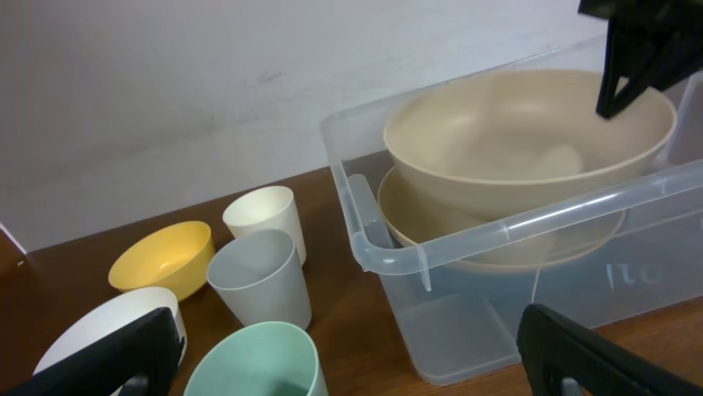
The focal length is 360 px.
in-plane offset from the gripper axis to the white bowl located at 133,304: 0.22 meters left; 0.18 meters down
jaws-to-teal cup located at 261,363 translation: 0.06 meters left; 0.13 meters down; 0.09 meters forward
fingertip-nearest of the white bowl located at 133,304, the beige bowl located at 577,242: the beige bowl
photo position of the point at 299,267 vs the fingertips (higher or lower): higher
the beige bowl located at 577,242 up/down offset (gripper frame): 0.04 meters down
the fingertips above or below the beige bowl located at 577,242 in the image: below
